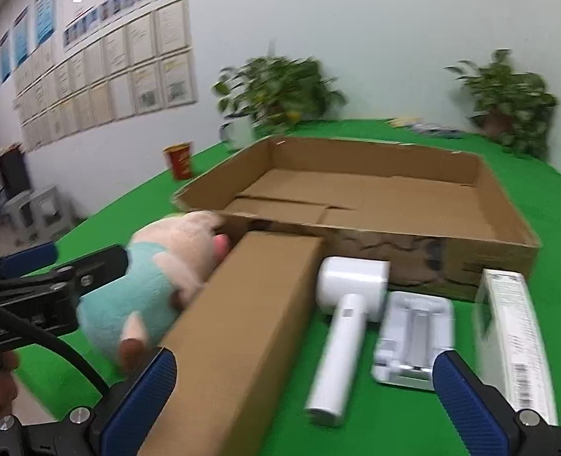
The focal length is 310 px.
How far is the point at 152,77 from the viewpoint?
1634 millimetres

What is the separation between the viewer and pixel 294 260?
0.871 feet

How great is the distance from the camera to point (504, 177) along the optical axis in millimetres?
641

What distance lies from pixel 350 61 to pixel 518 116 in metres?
0.768

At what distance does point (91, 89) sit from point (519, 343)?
8.504 feet

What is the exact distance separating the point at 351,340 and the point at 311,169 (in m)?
0.482

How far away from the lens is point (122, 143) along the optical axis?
196.0cm

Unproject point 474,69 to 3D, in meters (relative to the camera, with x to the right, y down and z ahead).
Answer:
(0.832, -0.731, 1.031)

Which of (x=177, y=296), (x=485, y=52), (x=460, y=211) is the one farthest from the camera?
(x=485, y=52)

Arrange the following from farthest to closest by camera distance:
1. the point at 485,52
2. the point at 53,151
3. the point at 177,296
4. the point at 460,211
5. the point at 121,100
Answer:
the point at 53,151
the point at 121,100
the point at 485,52
the point at 460,211
the point at 177,296

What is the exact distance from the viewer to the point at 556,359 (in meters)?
0.192

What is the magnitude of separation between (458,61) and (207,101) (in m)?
1.296

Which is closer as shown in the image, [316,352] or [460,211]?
[316,352]

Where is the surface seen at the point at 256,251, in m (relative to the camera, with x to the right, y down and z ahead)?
(-0.022, 0.021, 0.281)

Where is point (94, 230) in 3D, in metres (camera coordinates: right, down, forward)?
(-0.385, -0.003, 0.552)

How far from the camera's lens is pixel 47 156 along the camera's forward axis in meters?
2.419

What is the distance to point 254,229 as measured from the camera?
31.5 cm

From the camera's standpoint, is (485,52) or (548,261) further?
(485,52)

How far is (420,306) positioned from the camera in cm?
23.7

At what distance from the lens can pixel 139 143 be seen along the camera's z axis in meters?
1.902

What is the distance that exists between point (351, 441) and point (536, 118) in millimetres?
1194

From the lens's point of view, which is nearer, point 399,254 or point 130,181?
point 399,254

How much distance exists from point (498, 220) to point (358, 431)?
371 millimetres
